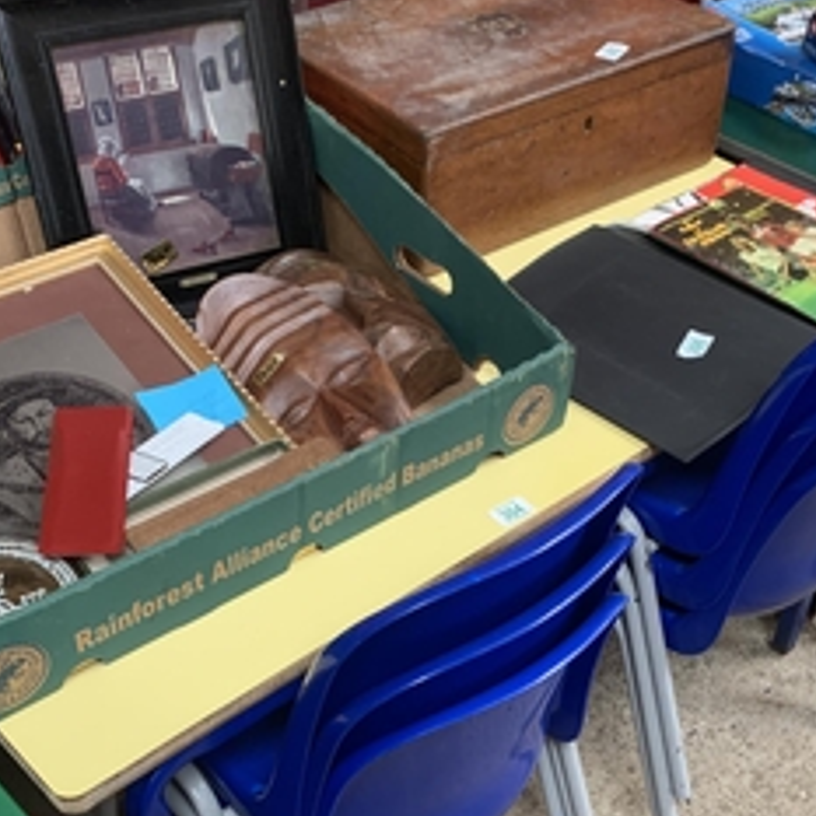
Query: Camera-to-point at (117, 120) range, in metres? Round it. Return JSON.
Result: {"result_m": 1.8}
Query: What's the depth to the wooden box at (523, 85), in metres? Round it. Return JSON.
Result: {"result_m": 1.9}
Query: Which one's nearer, the school table at (285, 646) or the board game box at (793, 243)? Return JSON.
Result: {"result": "school table"}
Query: For this image, is the cardboard box at (281, 509) less than 0.8m away from the camera? Return JSON.
Result: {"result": false}
